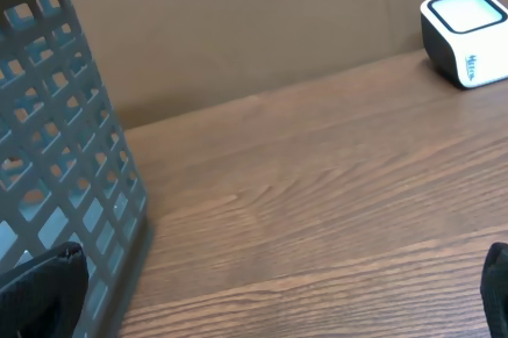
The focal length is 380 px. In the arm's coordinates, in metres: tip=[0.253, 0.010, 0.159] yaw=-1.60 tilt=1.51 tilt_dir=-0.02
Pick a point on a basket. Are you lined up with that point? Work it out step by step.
Basket: pixel (22, 180)
Where the gripper would land if it went straight down: below the image
Gap right in the image ≈ -0.155 m
Gap up in the image ≈ 0.108 m
Image right, in the arm's axes = (cos(yaw), sin(yaw)) = (cos(-1.60), sin(-1.60)) = (-0.029, -1.000)
Image up, in the arm's axes = (-sin(yaw), cos(yaw)) = (1.000, -0.029)
Move = gap right × image right + gap up × image up = -0.155 × (-0.029, -1.000) + 0.108 × (1.000, -0.029) = (0.112, 0.152) m
Target = tip + move = (0.253, 0.010) + (0.112, 0.152) = (0.365, 0.162) m
Distance to move = √(0.112² + 0.152²) = 0.189 m
Lined up (within 0.02 m)? 0.189 ≥ 0.02, so no
